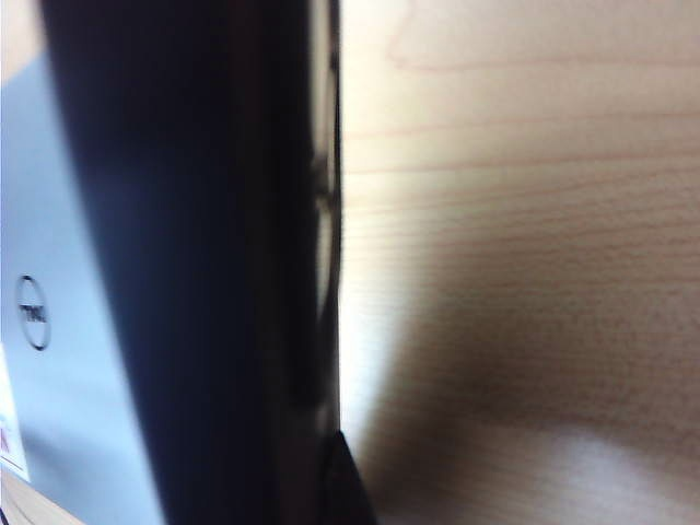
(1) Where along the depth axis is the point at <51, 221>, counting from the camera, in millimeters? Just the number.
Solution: 238
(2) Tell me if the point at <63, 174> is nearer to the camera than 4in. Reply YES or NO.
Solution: NO
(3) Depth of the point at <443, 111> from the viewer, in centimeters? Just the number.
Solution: 12.3
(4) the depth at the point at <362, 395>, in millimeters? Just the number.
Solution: 153
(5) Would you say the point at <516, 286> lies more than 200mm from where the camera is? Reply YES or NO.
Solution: NO
